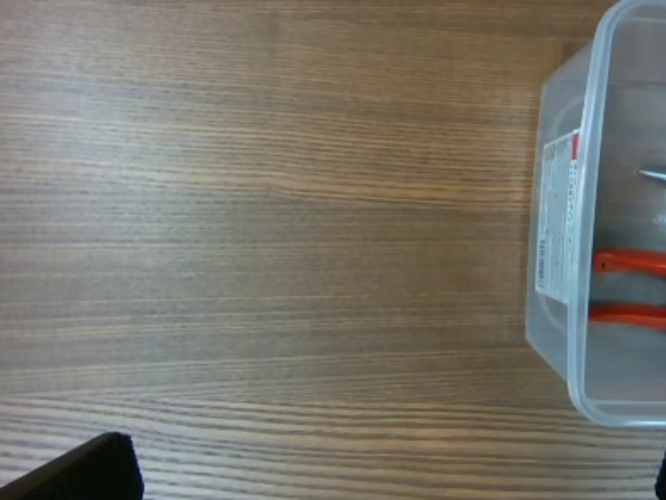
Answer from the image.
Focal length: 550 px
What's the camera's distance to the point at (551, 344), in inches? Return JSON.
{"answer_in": 11.0}
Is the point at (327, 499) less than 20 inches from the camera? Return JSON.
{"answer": true}
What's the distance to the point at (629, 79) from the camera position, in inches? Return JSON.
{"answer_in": 12.2}
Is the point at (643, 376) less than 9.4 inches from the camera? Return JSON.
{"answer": false}
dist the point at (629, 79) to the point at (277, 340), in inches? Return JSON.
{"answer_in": 10.2}
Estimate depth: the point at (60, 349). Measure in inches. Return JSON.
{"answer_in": 13.0}
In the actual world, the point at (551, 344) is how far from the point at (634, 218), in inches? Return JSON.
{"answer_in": 4.1}
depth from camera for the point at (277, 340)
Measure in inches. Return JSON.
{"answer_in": 12.8}
